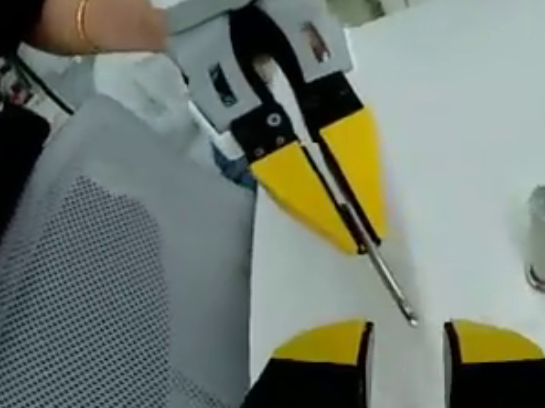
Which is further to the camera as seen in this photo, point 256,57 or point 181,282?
point 181,282

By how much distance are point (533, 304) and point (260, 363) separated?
160mm

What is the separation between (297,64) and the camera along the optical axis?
156 millimetres

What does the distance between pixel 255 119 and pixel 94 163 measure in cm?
18.4

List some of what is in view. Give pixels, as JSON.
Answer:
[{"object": "cotter pin", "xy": [388, 269]}]

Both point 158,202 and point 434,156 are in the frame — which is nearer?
point 434,156

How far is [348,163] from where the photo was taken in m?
0.135

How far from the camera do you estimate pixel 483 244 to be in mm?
196

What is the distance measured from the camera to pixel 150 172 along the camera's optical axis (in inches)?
12.00

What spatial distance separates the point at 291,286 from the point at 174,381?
0.115 meters

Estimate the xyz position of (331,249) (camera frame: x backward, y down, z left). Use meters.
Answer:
(-0.256, 0.031, -0.039)

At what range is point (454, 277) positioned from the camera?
0.194 meters

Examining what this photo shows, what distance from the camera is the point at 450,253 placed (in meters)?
0.205

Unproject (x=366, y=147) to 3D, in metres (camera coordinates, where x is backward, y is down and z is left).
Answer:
(-0.135, -0.020, -0.034)

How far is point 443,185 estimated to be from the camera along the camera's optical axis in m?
0.238

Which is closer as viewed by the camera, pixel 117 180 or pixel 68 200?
pixel 68 200

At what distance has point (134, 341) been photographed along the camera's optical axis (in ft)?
0.831

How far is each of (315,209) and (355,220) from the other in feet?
0.048
